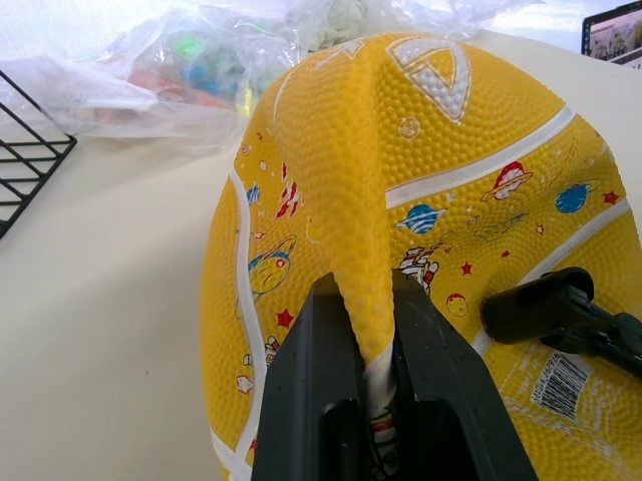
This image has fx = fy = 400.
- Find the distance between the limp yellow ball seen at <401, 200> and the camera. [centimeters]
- roughly 9.3 cm
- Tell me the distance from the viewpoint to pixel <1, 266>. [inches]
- roughly 10.2 in
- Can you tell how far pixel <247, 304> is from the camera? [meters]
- roughly 0.119 m
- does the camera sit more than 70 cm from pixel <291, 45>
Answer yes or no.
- no
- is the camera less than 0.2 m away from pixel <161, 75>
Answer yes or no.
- no
